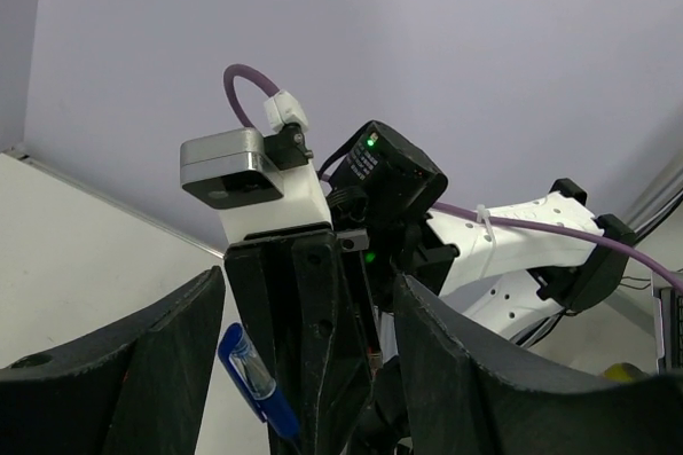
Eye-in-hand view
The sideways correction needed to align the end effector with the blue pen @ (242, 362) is 2.5 cm left.
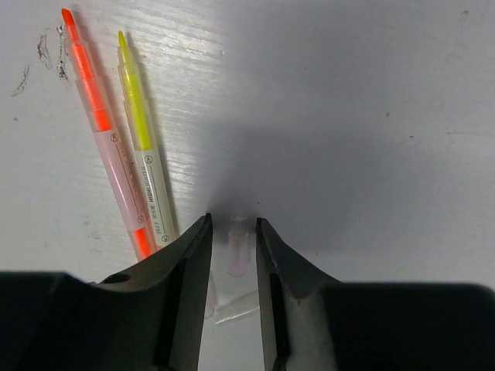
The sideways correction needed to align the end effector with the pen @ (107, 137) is 5.4 cm left.
